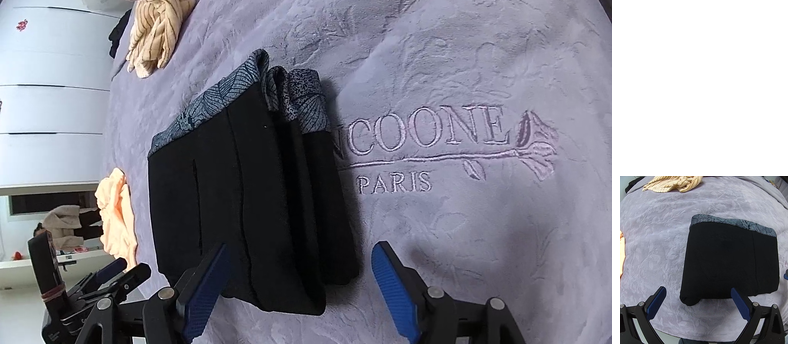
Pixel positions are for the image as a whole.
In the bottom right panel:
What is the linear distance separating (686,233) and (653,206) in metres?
0.202

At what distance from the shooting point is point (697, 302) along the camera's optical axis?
0.150m

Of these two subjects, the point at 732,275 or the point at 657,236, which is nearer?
the point at 732,275

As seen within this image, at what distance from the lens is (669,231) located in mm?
204

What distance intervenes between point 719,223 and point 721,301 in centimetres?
17.9

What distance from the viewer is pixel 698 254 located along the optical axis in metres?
0.148

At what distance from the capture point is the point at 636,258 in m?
0.190

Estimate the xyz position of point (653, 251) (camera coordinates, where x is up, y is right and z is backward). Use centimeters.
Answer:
(2.5, -14.2, -19.5)

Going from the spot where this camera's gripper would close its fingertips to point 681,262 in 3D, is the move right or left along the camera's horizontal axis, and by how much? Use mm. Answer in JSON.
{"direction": "left", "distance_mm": 46}

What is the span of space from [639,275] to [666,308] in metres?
0.130

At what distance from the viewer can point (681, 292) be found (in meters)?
0.142

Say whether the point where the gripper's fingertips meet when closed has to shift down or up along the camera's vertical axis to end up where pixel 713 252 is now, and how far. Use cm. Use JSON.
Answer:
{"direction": "up", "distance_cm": 5.6}

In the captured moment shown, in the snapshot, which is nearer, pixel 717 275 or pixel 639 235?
pixel 717 275

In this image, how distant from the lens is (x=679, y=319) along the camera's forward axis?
16.6 centimetres

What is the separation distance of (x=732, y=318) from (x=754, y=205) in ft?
1.306

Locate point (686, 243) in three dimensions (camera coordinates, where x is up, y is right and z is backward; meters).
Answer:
(0.043, -0.045, -0.201)

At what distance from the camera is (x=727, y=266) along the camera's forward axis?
0.147 metres

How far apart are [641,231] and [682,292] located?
0.822 ft

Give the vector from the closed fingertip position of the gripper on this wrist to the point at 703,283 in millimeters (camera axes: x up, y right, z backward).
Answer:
(-2, 10, -13)

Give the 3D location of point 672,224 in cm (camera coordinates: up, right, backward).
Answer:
(10.5, -9.2, -20.7)

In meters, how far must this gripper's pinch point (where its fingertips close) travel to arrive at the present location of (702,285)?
0.015

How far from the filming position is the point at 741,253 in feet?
0.502

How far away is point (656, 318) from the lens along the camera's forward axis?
0.531ft

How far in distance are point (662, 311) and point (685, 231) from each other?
0.775ft
